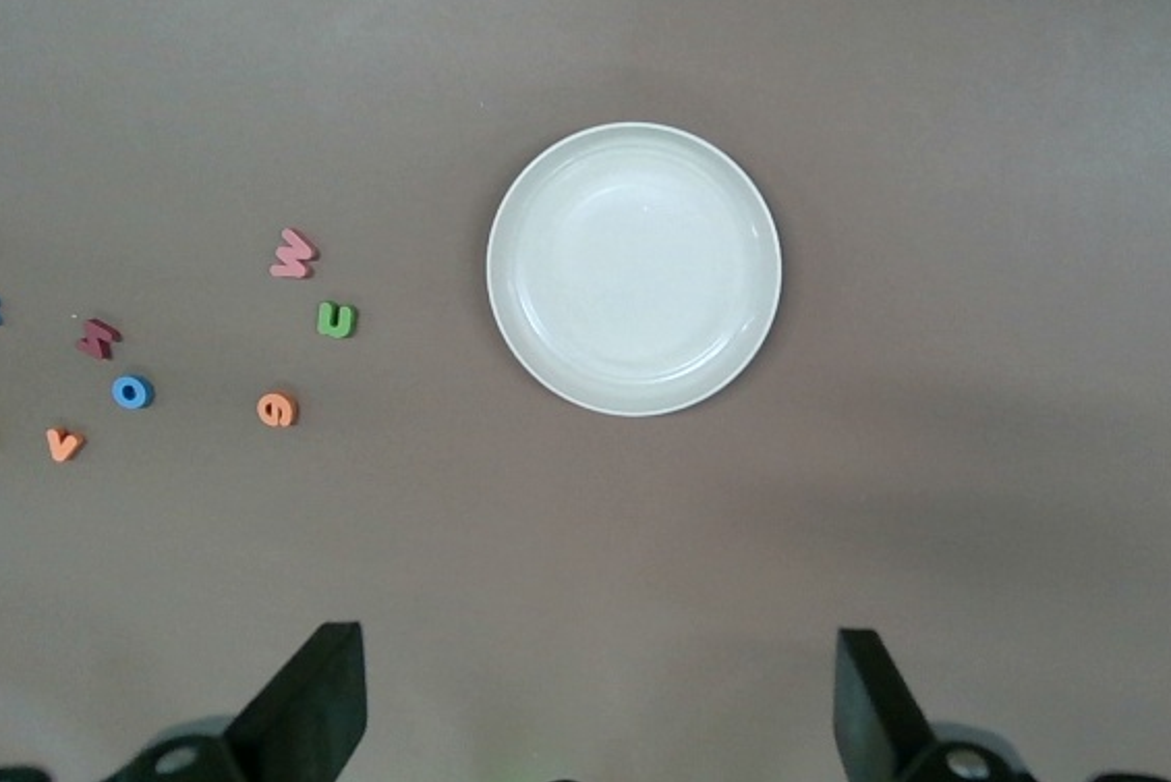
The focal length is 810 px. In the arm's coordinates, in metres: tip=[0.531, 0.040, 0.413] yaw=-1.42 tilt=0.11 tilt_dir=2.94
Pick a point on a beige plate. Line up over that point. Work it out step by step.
Beige plate: at (633, 268)
Where the gripper would land: (659, 313)
Gap right in the image: about -0.018 m
Gap up in the image: about 0.032 m
Image right, in the arm's axes = (cos(yaw), sin(yaw)) = (cos(-1.42), sin(-1.42)) = (0.150, -0.989)
Image up, in the arm's axes = (-sin(yaw), cos(yaw)) = (0.989, 0.150)
Move = gap right * image right + gap up * image up = -0.018 * (0.150, -0.989) + 0.032 * (0.989, 0.150) = (0.029, 0.023) m
Target = tip + move = (0.531, 0.040) + (0.029, 0.023) = (0.560, 0.063) m
Distance to move = sqrt(0.029^2 + 0.023^2) = 0.037 m
Lined up to begin with (within 0.02 m)? 0.037 >= 0.02, so no
